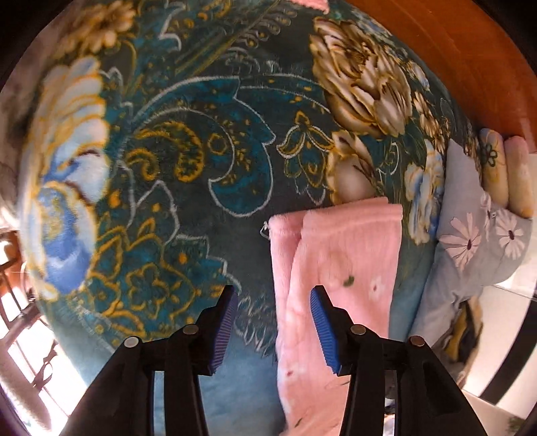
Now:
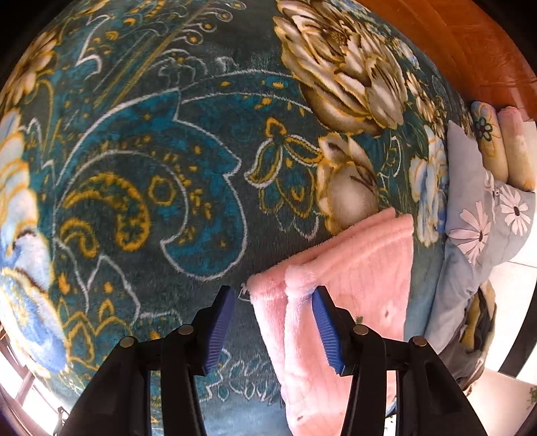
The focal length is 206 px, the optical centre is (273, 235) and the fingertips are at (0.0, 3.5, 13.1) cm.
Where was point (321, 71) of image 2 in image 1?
[340, 83]
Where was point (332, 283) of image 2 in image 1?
[332, 237]
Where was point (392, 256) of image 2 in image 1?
[382, 232]
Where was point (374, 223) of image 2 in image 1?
[369, 203]
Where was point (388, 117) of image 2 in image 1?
[391, 126]
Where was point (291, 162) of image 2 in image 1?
[310, 145]
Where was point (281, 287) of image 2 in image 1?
[294, 228]
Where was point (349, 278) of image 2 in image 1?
[345, 238]
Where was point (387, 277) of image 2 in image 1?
[377, 250]
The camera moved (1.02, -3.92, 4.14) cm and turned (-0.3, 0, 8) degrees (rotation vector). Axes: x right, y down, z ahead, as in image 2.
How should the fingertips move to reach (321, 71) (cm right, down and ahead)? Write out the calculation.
Same point in image 1: (340, 83)
Lens distortion: too large to triangulate
Depth ≈ 13.7 cm
Right of the camera ≈ 4.3 cm
Down from the camera ≈ -14.6 cm
From the fingertips = (right, down, depth) - fingertips = (4.3, -14.6, 13.7) - (0.0, 3.5, 13.1) = (4.3, -18.1, 0.6) cm
Would closing now pinch that exact spot? no
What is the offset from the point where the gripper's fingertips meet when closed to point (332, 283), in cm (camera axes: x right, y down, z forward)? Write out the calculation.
Same point in image 1: (332, 237)
Lens distortion: small
Without the rotation = (332, 237) rotated by (0.3, 0, -8) degrees = (332, 228)
Parallax in y = 228 - 283 = -55 px
Pixels from centre = 228 - 235 = -7 px
Depth = (focal length × move down - pixels from centre × move ahead) / parallax = (206 × (-3.92) - (-7) × 4.14) / (-55) = (-807.52 - (-28.98)) / (-55) = -778.54 / (-55) = 14.2 cm
Right of the camera ≈ 4.3 cm
Down from the camera ≈ 3.5 cm
From the fingertips = (right, down, depth) - fingertips = (4.3, 3.5, 14.2) - (0.0, 3.5, 13.1) = (4.3, 0.0, 1.1) cm
Would closing now pinch that exact spot? maybe
